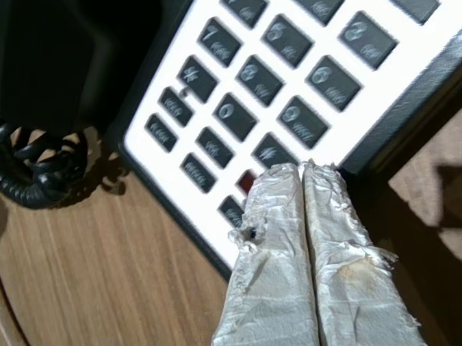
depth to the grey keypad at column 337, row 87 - 128 mm.
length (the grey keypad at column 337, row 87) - 14 mm.
